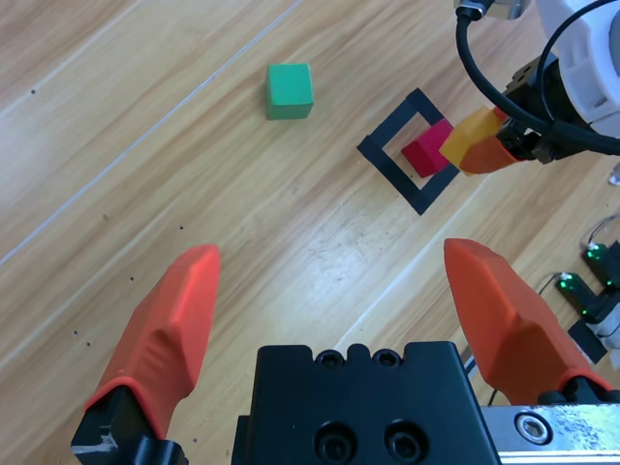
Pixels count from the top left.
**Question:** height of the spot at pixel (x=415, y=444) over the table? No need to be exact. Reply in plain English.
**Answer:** Measured up from the table, the spot at pixel (x=415, y=444) is at 333 millimetres.

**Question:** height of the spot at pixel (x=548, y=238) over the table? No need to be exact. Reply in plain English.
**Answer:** Relative to the table, the height of the spot at pixel (x=548, y=238) is 0 millimetres.

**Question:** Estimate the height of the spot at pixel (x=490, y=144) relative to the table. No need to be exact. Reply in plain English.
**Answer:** Relative to the table, the height of the spot at pixel (x=490, y=144) is 114 millimetres.

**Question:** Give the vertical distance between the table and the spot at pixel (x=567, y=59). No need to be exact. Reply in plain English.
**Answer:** The spot at pixel (x=567, y=59) is 207 millimetres above the table.

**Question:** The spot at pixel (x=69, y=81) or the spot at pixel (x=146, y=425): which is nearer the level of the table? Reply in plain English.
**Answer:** The one that's lower is the spot at pixel (x=69, y=81).

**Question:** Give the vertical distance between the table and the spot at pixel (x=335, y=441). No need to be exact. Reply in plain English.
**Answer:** Relative to the table, the height of the spot at pixel (x=335, y=441) is 329 millimetres.

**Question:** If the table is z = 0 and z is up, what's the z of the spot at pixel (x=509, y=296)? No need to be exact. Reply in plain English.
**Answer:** Measured up from the table, the spot at pixel (x=509, y=296) is at 305 millimetres.

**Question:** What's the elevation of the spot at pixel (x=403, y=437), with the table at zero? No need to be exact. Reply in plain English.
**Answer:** Relative to the table, the height of the spot at pixel (x=403, y=437) is 332 millimetres.

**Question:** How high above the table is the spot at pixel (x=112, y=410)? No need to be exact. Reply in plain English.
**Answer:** Measured up from the table, the spot at pixel (x=112, y=410) is at 307 millimetres.

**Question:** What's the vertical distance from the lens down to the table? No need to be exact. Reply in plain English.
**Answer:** The lens's height over the table is 390 millimetres.

